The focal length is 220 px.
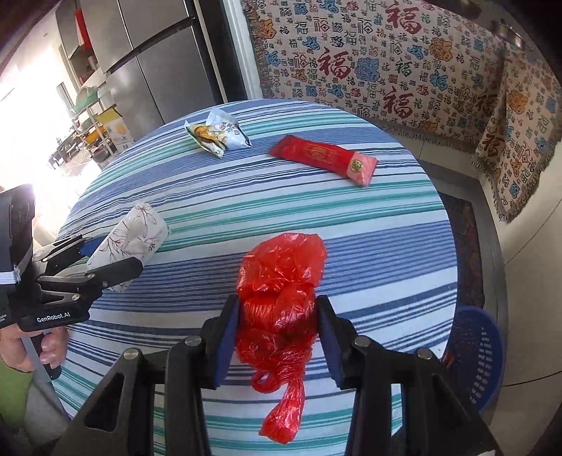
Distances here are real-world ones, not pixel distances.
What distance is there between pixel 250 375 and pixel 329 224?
0.469ft

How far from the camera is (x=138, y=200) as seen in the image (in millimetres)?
260

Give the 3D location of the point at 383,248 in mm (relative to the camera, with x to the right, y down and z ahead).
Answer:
(92, 5, 172)

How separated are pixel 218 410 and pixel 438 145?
3.311 feet

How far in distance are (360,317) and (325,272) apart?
4.6 centimetres

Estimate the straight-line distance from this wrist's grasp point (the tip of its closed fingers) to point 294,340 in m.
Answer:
0.04

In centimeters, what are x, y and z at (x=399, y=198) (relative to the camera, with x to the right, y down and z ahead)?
(13.1, -4.7, 20.1)

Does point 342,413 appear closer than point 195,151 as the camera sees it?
Yes

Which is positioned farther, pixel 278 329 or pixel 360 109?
pixel 360 109

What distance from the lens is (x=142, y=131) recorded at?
106.6 centimetres

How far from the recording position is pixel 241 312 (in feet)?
0.32

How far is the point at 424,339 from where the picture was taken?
0.12 metres

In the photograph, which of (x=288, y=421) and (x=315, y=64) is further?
(x=315, y=64)

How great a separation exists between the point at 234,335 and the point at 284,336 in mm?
22

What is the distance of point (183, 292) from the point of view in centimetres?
17.3

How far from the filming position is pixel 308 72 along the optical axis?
1.978 ft

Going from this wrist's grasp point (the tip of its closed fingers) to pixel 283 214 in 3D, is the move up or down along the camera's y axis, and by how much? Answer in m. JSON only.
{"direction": "up", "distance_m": 0.063}

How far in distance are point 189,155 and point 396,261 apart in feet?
1.03

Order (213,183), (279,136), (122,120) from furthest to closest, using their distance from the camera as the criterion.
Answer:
(122,120)
(279,136)
(213,183)

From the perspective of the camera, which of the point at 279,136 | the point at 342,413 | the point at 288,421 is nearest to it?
the point at 288,421

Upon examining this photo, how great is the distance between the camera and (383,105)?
0.60 m

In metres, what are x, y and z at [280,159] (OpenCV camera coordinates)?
(0.004, -0.104, 0.257)

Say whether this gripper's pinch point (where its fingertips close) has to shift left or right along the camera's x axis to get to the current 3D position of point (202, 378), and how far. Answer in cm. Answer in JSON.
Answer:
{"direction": "left", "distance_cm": 2.5}

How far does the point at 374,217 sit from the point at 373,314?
0.308 feet

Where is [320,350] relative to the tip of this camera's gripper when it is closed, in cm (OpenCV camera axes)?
(2.9, 3.8, 0.3)

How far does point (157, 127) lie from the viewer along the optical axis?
100.5cm

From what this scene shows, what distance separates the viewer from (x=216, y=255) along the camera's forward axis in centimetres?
18.9
